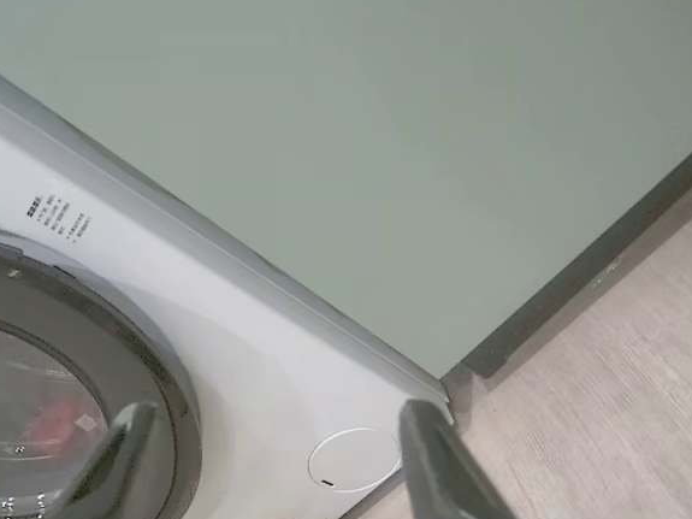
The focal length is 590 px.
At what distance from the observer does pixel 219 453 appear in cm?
66.4

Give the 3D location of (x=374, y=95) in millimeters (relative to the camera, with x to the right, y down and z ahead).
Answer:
(23, -135, 540)

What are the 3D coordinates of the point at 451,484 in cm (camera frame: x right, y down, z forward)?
(1.5, 3.2, 8.2)

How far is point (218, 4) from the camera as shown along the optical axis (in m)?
0.485

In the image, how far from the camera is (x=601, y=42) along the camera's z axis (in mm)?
564

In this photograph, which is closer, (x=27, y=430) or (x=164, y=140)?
(x=164, y=140)

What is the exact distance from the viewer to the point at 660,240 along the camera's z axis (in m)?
0.709

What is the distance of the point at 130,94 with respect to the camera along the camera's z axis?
49.5 cm

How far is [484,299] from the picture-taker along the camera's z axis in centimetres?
65.5

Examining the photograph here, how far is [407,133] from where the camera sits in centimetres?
56.0

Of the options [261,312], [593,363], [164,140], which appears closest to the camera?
[164,140]

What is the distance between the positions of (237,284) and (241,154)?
122mm

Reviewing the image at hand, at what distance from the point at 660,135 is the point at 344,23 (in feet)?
1.055

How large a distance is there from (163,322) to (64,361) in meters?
0.105

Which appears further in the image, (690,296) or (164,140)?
(690,296)

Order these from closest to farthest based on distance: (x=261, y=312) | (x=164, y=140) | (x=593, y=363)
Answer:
(x=164, y=140), (x=261, y=312), (x=593, y=363)

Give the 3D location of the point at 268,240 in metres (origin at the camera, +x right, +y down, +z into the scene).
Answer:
(-0.074, -0.017, 0.573)

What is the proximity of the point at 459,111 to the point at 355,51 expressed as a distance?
107 mm

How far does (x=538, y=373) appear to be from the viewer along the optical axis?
71.4cm

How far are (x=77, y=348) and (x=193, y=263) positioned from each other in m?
0.139

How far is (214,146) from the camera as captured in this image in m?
0.528

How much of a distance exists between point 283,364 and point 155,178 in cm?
23.0

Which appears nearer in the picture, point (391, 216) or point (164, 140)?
point (164, 140)
